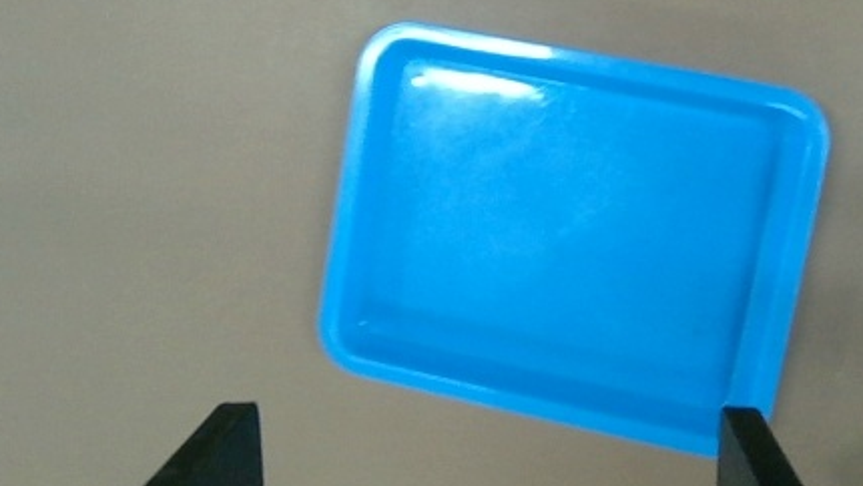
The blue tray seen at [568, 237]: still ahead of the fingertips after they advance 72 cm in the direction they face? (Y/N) N
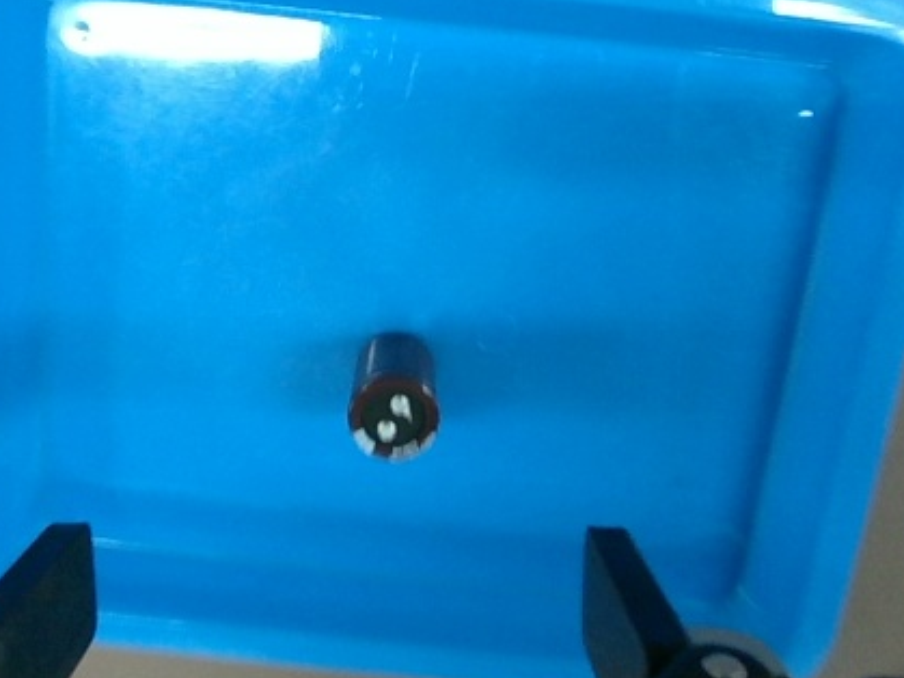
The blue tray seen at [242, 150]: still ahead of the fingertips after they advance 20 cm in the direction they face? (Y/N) N
